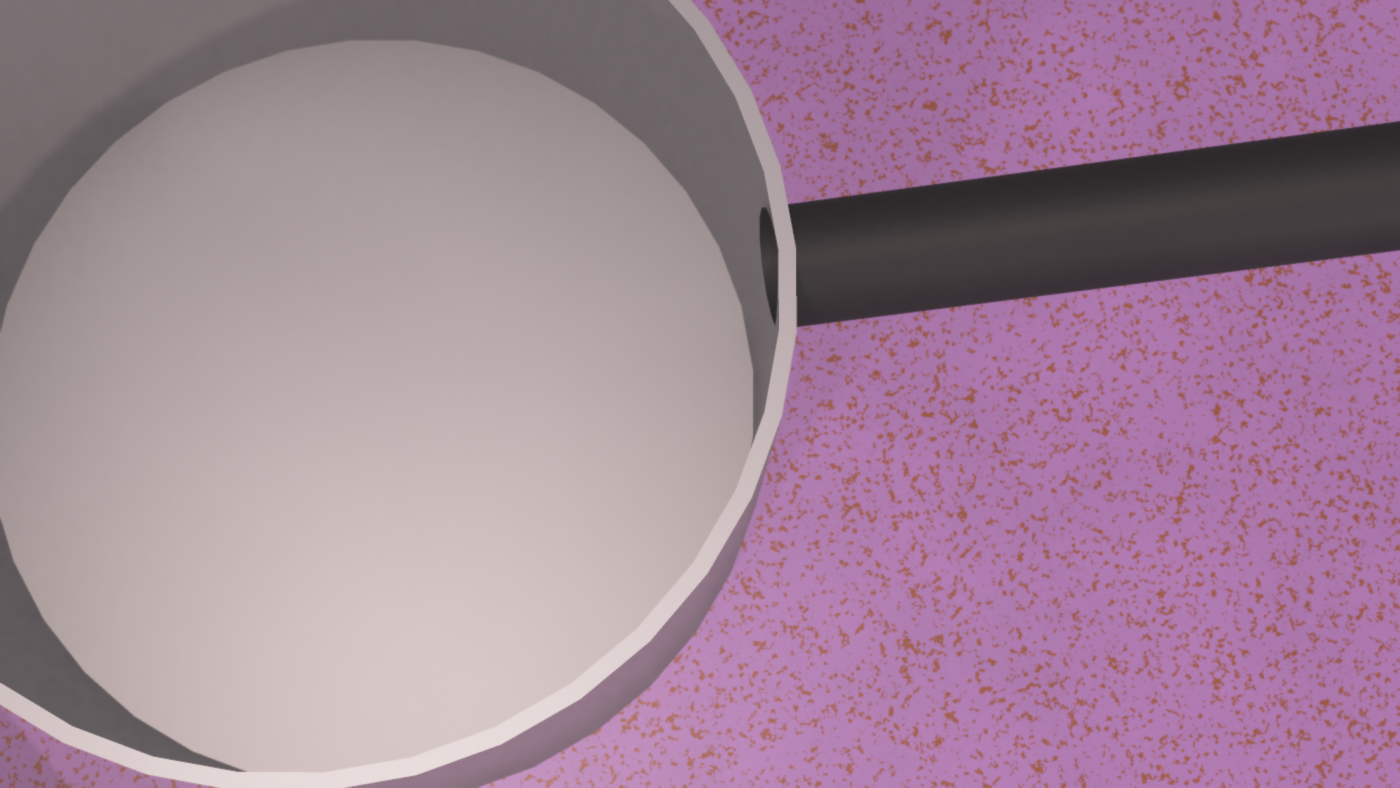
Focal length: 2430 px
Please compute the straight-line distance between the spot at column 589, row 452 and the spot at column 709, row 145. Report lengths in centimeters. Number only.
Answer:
7.4
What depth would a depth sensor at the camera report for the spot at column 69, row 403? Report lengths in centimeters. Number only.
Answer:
50.5
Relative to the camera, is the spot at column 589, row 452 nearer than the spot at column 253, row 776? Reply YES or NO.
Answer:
NO
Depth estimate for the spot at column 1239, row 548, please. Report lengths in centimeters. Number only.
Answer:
50.2
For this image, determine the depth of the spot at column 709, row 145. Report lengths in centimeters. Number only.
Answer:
46.6
